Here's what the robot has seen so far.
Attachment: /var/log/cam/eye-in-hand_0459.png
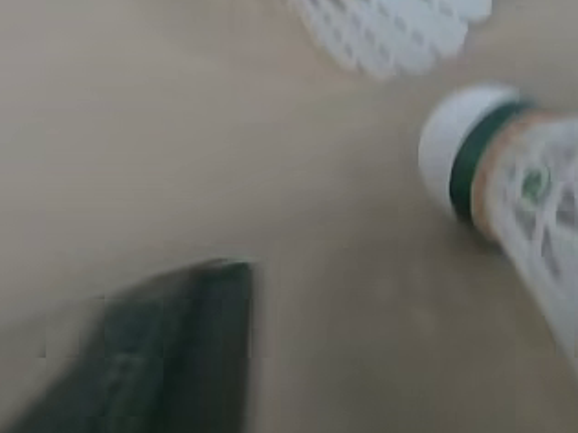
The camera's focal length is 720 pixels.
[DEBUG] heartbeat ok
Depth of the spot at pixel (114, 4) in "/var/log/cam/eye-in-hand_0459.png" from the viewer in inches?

7.0

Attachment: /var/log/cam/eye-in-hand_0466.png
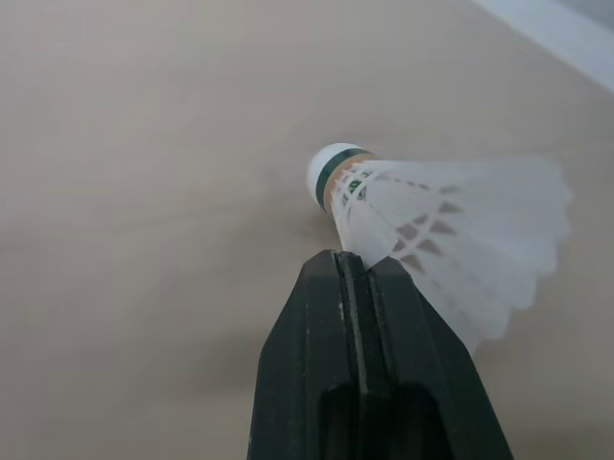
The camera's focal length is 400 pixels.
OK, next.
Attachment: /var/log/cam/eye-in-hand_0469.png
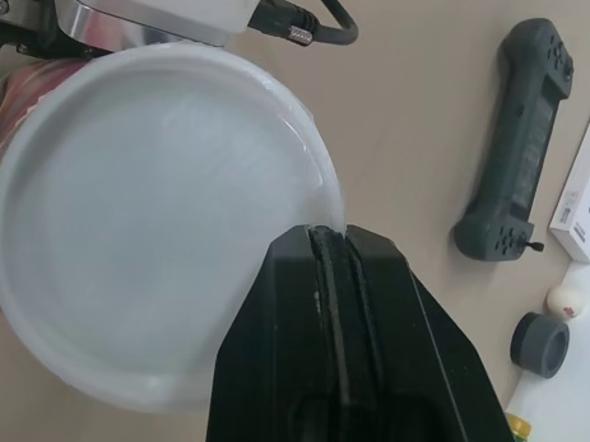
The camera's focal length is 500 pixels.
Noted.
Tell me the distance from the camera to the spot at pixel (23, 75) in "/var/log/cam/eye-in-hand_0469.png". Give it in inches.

6.1

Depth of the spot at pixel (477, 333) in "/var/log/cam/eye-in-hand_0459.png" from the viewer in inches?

4.5

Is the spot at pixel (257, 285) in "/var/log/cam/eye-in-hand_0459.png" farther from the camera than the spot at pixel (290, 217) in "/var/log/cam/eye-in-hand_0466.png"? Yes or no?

no

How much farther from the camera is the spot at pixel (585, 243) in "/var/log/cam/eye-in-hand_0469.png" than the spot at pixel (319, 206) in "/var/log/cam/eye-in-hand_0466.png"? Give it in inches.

17.6

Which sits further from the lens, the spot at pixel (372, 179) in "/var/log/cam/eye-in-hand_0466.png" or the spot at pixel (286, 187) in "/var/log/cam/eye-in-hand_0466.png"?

spot at pixel (286, 187) in "/var/log/cam/eye-in-hand_0466.png"

